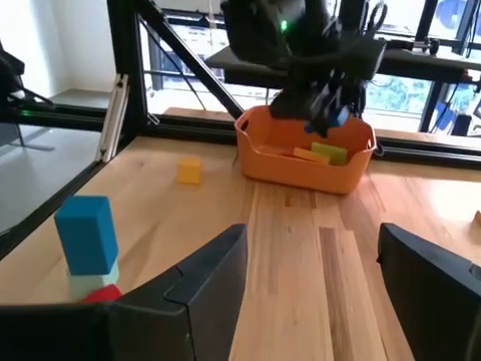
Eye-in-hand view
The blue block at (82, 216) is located 8.3 in from the end effector's fingertips.
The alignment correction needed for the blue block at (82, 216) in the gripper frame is 6.4 in left and 2.1 in down.
